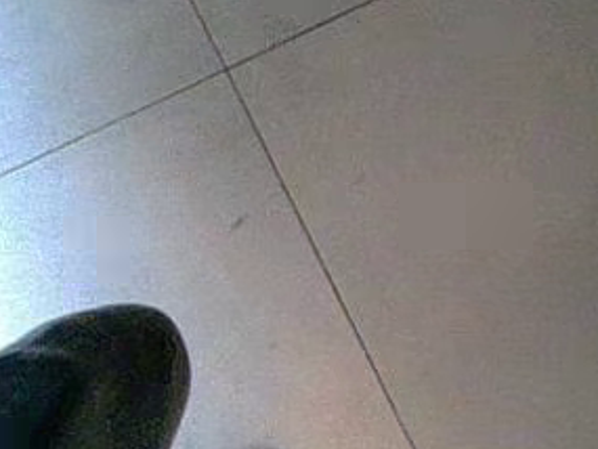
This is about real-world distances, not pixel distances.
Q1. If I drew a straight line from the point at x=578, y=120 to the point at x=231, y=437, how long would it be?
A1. 13.9 inches.

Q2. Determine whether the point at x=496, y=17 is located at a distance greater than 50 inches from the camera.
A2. Nope.

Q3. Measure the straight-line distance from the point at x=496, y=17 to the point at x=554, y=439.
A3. 12.7 inches.

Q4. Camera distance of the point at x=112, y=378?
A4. 3.2 inches.

